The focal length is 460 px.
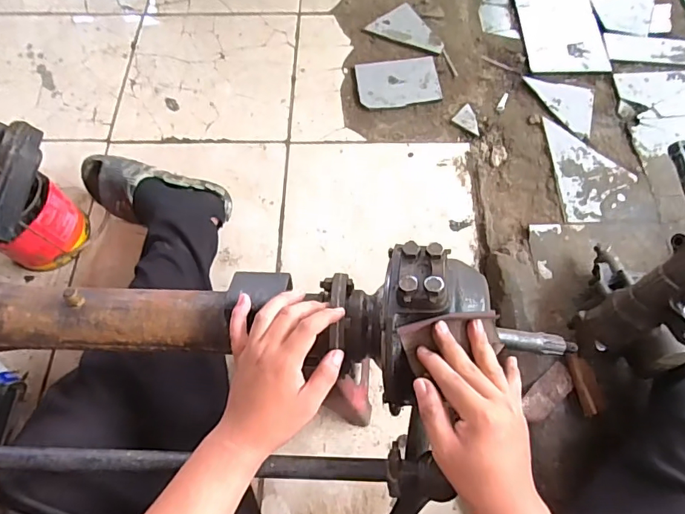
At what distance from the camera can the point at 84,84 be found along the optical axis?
3.633 ft

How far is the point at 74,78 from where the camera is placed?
1.116 metres

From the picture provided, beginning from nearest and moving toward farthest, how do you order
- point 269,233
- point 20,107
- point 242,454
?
point 242,454 → point 269,233 → point 20,107

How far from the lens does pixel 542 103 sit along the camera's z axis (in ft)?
3.335

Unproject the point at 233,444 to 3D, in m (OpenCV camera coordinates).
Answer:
(-0.101, 0.174, 0.437)

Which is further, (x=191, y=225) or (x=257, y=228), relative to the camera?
(x=257, y=228)

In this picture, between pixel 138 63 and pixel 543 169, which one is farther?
pixel 138 63

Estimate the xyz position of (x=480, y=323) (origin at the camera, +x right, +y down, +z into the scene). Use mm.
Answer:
(140, 68, 465)

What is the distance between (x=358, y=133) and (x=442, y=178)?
8.37 inches

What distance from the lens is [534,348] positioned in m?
0.587

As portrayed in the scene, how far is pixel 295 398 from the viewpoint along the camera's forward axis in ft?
1.483

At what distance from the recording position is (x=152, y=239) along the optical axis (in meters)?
0.811

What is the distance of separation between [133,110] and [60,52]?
0.273 meters

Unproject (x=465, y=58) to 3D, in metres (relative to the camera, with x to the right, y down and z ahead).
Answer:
(0.295, -0.472, 1.092)

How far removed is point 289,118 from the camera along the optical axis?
1046mm

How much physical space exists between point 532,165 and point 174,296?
76.8 centimetres

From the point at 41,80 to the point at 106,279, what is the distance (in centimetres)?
54.6

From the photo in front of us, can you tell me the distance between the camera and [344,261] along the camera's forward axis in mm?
901

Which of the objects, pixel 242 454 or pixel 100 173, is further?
pixel 100 173

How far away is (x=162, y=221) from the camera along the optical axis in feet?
2.602

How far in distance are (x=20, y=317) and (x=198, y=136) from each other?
0.603 meters

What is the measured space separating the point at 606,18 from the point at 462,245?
717 mm

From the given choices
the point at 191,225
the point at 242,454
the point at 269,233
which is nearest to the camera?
the point at 242,454
